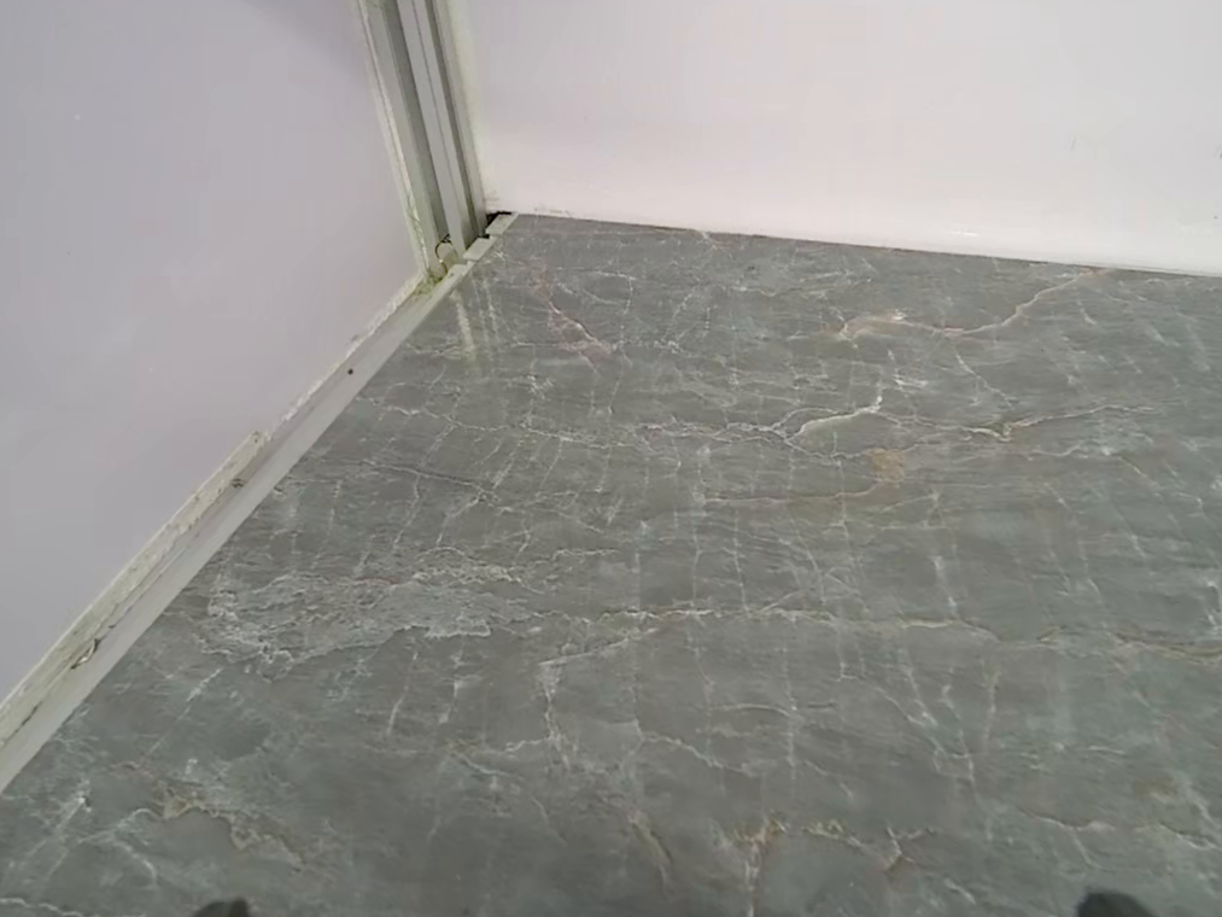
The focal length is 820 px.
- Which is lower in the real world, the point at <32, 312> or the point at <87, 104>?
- The point at <32, 312>.
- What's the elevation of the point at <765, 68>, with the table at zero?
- 6.6 cm.
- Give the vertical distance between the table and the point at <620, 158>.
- 2.1 cm.
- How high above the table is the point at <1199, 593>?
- 0.0 cm.
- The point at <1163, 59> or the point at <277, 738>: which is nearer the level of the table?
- The point at <277, 738>.
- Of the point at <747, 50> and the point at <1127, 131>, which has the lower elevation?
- The point at <1127, 131>.
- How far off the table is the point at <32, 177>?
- 9.9 cm.
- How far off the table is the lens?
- 19.9 cm.
